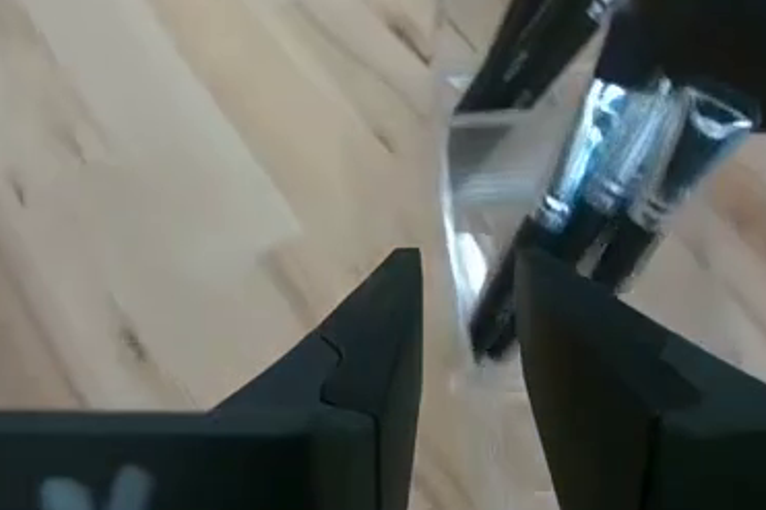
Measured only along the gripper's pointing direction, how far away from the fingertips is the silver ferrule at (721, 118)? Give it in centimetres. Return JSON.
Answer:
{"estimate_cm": 6}
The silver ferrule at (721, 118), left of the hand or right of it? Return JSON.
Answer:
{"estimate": "right"}
